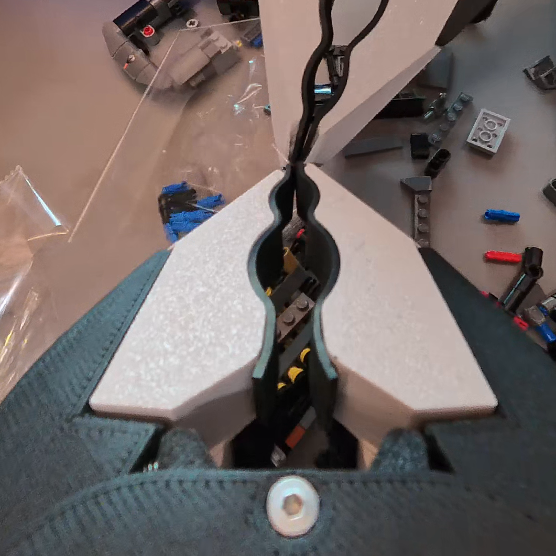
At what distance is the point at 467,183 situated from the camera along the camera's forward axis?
21.1 cm

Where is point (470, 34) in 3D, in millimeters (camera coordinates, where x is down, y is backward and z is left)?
(-151, -235, -119)

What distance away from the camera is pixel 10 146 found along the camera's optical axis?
0.240m

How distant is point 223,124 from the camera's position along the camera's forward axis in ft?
0.764

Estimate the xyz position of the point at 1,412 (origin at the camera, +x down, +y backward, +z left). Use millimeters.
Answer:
(19, -69, 41)

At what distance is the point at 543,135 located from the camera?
21.4 centimetres

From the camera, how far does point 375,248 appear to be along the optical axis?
0.095 meters

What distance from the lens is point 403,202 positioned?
212 mm

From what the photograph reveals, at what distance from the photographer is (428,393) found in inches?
2.68

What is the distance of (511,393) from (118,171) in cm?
22.0

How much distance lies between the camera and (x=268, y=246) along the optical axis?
0.332 feet

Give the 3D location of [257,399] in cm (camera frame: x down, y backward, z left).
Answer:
(2.0, -7.8, 0.3)

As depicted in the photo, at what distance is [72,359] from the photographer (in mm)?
75
